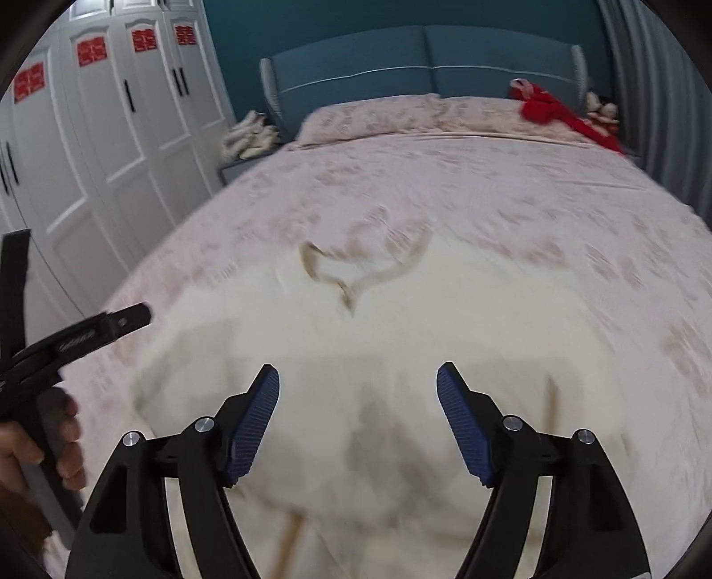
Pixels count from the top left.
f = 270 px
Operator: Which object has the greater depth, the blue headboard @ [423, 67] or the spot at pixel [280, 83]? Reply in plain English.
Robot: The spot at pixel [280, 83].
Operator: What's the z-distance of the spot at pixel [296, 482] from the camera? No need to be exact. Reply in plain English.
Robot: The depth is 7 inches.
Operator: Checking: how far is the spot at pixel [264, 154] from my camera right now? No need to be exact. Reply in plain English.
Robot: The camera is 56 inches from the spot at pixel [264, 154].
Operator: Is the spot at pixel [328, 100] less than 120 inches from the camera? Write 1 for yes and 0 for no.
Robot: 1
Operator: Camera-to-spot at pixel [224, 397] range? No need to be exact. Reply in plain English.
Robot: Around 9 inches.
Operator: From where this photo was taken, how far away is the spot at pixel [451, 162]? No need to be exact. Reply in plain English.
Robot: 26 inches or so.
